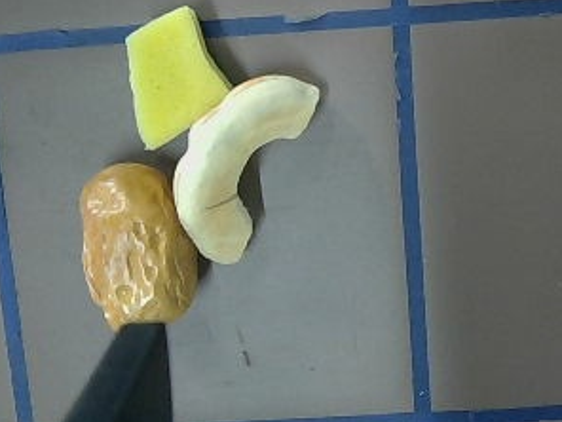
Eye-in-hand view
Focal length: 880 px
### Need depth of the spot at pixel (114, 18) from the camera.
I'd estimate 506 millimetres.

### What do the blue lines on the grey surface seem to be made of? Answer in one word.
Tape

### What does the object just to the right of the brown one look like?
a cashew nut

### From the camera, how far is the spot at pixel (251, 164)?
508 millimetres from the camera.

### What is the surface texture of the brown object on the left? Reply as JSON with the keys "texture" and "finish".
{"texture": "wrinkled", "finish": "shiny"}

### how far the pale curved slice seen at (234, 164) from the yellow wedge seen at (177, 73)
~62 millimetres

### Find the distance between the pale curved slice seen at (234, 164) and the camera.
The camera is 479 millimetres from the pale curved slice seen at (234, 164).

